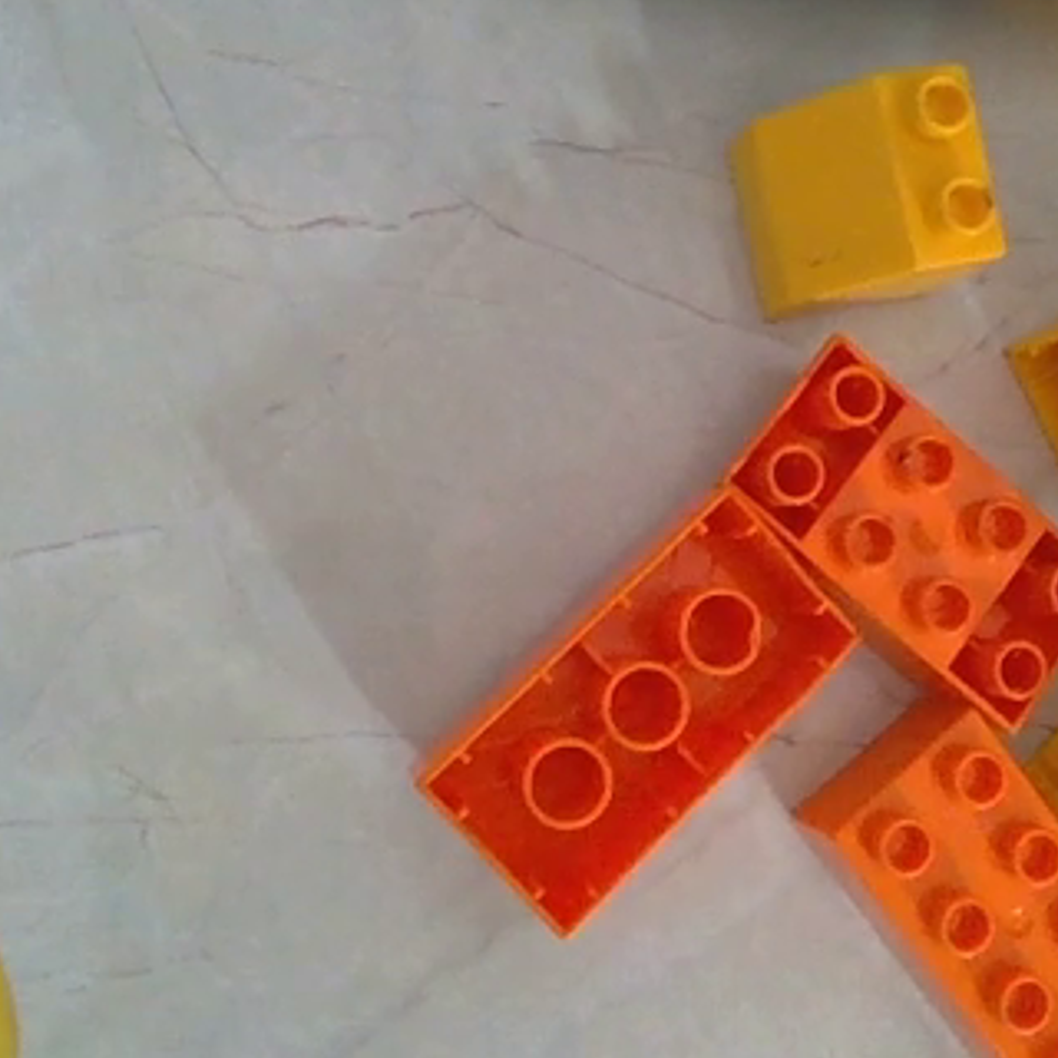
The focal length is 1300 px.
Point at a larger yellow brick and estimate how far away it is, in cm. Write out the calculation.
Location: (867, 193)
Edges: (745, 217), (987, 163)
Span in pixels = √((987 − 745)² + (217 − 163)²) = 248 px
Physical span ≈ 4.0 cm
Distance from the camera = focal length × physical span ÷ span in pixels = 1300 × 4.0 ÷ 248 = 21.0 cm
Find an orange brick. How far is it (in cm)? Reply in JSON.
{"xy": [963, 861], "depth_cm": 20.5}
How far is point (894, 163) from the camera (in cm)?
20.0
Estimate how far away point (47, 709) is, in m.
0.193
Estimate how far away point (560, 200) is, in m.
0.217
